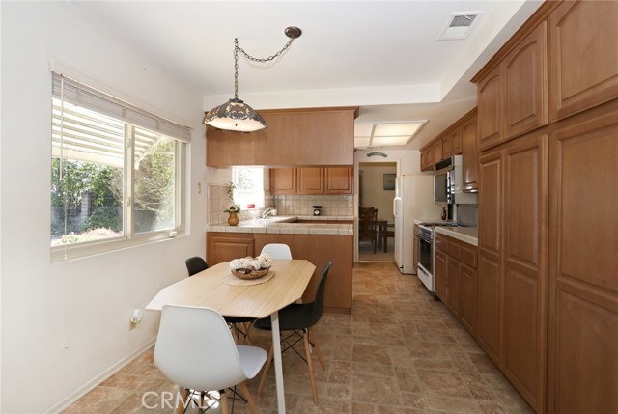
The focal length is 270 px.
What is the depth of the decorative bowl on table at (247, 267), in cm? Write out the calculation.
Edges: (230, 270), (272, 263)
Real span ≈ 29.0 cm
Span in pixels = √((272 - 230)² + (270 - 263)²) = 43 px
Distance from the camera = focal length × real span / span in pixels = 270 × 29.0 / 43 = 182.1 cm
